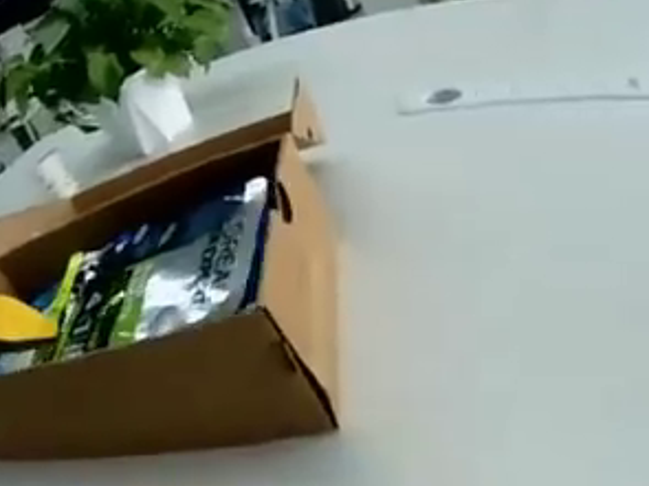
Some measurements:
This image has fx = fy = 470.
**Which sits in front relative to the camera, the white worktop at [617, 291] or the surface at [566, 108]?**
the white worktop at [617, 291]

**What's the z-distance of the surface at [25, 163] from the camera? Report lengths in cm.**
around 130.3 centimetres

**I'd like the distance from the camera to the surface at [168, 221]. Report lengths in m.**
around 0.290 metres

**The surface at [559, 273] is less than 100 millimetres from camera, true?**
no

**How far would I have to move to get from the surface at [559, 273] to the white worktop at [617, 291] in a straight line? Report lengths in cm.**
around 3.6 centimetres

